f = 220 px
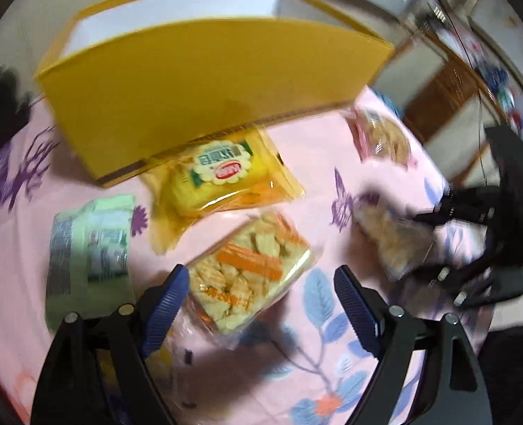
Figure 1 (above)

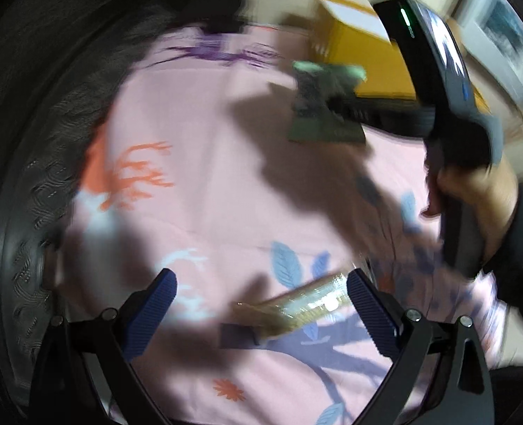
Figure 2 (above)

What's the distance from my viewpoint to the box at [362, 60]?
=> Close to 7.7 in.
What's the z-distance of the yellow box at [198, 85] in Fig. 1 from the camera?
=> That's 4.3 in.
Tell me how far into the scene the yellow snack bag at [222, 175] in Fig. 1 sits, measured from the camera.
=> It's about 5.8 in away.
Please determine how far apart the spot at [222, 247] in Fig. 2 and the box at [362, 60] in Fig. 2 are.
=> About 10.7 in, straight-line.
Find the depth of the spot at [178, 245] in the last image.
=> The spot at [178, 245] in the last image sits about 7.1 in away.
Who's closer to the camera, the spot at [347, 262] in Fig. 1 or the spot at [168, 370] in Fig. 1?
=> The spot at [168, 370] in Fig. 1, by the look of it.
